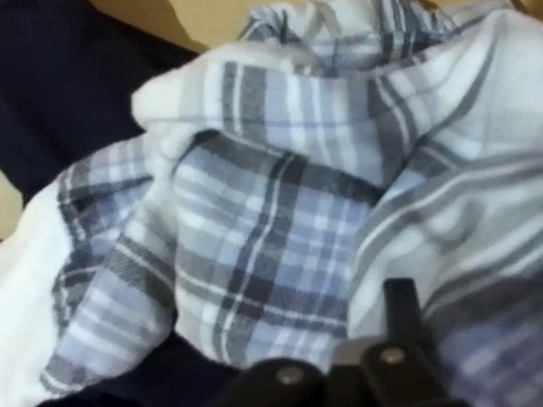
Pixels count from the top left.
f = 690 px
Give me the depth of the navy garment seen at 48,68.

Somewhere near 11.7 inches.

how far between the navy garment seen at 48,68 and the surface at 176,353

Approximately 4.9 inches.

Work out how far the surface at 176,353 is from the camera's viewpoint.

I'd estimate 10.7 inches.

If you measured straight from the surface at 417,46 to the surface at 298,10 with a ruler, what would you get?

That's roughly 2.5 inches.

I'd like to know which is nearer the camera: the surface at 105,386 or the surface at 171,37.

The surface at 105,386.

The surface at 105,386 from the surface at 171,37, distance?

Close to 6.7 inches.

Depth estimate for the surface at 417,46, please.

Maybe 13.4 inches.

